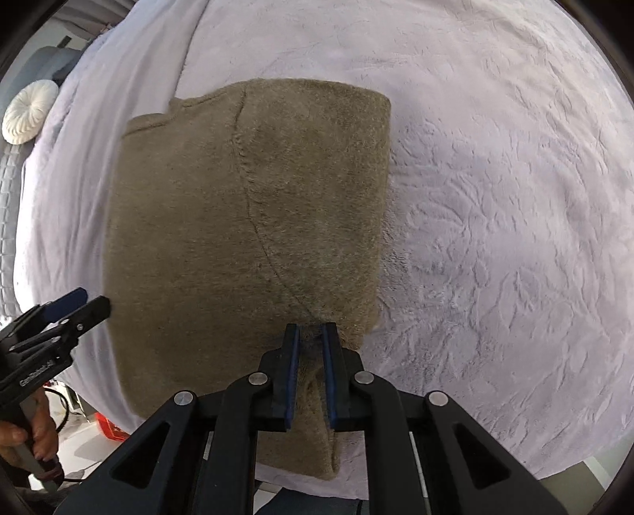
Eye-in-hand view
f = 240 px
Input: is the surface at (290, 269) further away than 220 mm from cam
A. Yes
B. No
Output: B.
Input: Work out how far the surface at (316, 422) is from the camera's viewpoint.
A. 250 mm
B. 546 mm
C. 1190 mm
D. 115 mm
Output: D.
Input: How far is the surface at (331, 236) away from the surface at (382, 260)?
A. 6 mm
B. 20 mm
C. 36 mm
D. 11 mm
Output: C.
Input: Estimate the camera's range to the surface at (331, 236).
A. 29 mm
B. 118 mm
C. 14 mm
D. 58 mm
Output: B.
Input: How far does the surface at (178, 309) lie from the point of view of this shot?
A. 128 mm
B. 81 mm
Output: A.
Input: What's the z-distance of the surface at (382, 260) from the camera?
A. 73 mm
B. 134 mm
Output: B.
